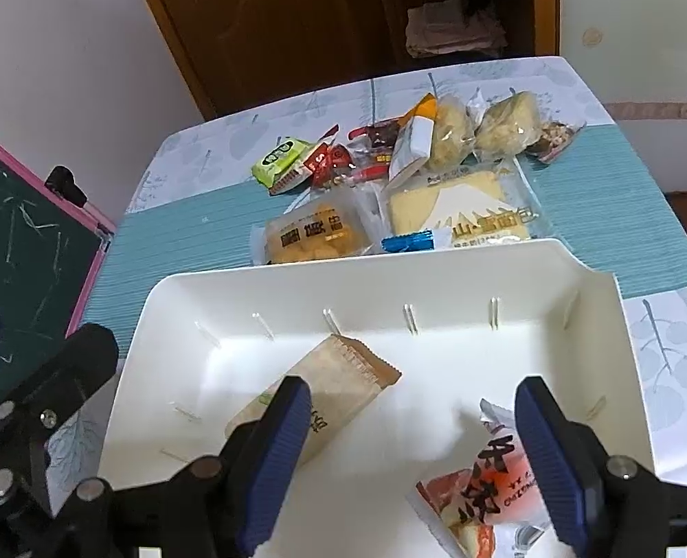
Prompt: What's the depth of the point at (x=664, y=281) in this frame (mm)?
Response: 260 mm.

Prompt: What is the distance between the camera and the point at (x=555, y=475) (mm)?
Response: 75 mm.

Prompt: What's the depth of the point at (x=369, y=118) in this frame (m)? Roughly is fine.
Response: 0.50 m.

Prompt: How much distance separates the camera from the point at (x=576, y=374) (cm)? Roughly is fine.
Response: 24 cm.

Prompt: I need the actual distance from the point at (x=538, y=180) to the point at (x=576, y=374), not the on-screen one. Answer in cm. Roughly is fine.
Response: 20 cm.

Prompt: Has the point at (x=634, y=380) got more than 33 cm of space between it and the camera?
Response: No.

